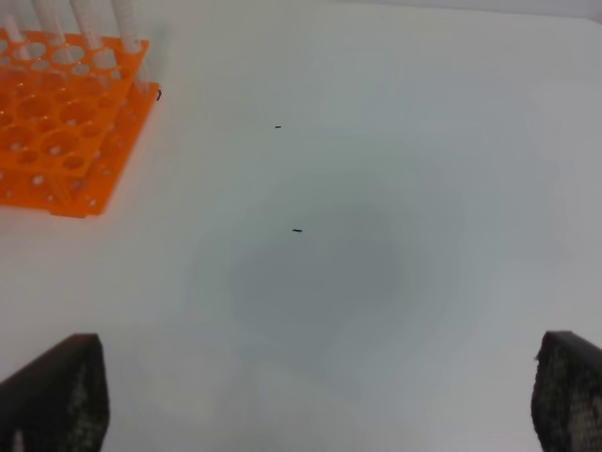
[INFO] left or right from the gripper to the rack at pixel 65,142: left
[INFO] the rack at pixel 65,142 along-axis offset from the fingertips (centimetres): 34.9
